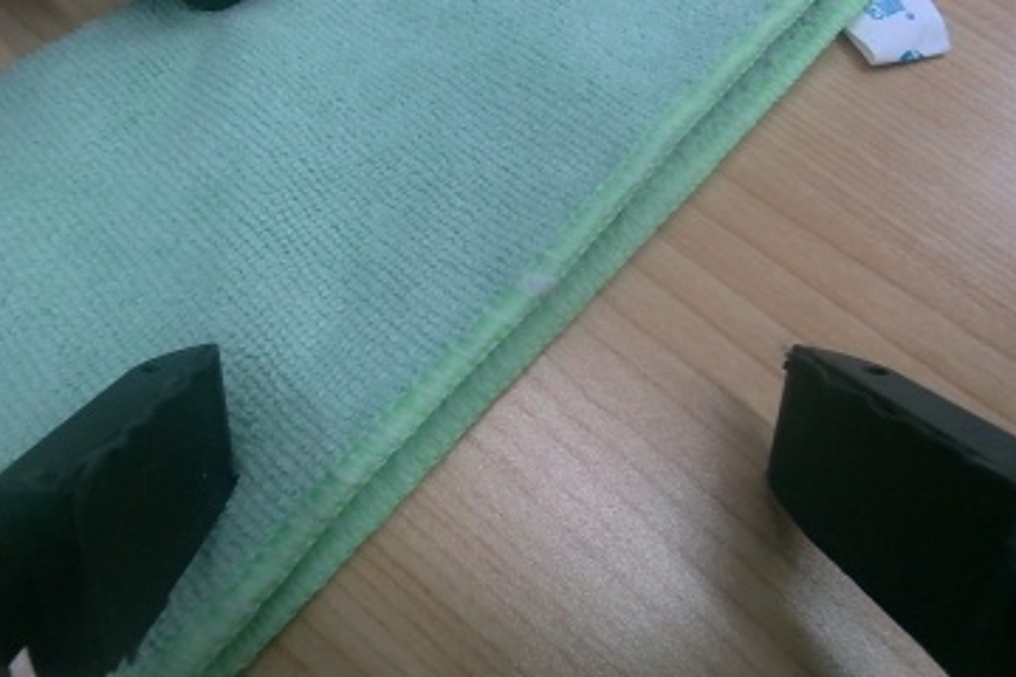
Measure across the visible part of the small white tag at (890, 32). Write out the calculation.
True size ~ 2.3 cm
Edges: (845, 32), (946, 32)
Size in the image = 946 - 845 = 101 px
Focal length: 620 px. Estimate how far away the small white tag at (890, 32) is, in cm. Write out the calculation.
Depth = focal length * true size / size in the image = 620 * 2.3 / 101 = 14.1 cm
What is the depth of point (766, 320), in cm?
11.0
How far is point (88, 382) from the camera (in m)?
0.095
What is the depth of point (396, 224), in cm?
10.4
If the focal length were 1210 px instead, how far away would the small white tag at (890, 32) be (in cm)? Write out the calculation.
Depth = focal length * true size / size in the image = 1210 * 2.3 / 101 = 27.6 cm
